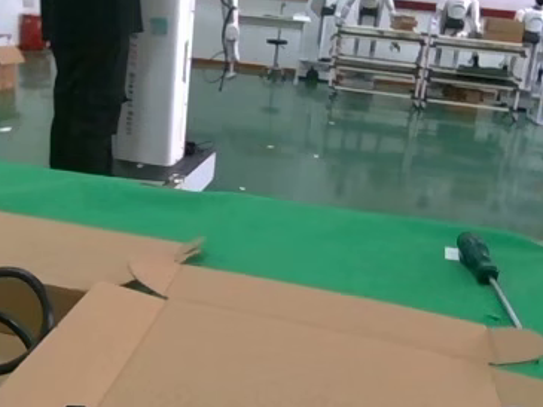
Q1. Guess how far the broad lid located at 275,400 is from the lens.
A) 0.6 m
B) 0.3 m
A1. B

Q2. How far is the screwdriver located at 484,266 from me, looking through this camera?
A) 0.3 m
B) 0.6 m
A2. B

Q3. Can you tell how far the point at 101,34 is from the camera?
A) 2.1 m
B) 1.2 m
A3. A

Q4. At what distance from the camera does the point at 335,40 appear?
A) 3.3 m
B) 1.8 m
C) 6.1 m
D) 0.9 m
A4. C

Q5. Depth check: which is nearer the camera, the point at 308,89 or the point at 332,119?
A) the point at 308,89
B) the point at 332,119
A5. B

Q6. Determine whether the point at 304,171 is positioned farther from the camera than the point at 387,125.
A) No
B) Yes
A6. A

